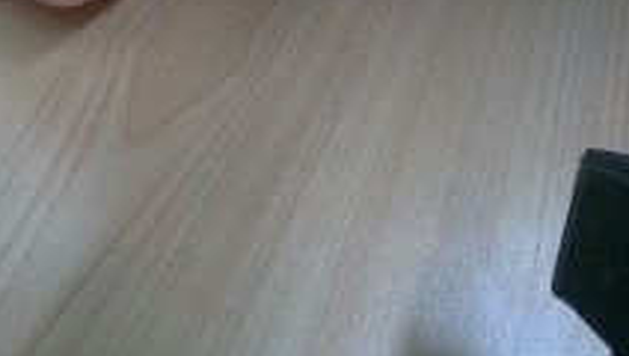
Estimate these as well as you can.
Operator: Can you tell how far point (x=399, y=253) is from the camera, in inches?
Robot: 5.0
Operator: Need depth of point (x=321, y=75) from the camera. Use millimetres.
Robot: 148
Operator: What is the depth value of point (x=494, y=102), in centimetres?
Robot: 15.1
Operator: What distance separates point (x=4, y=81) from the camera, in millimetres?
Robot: 134
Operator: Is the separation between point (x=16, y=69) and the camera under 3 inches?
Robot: No
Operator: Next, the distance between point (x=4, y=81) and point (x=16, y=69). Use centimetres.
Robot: 0.4
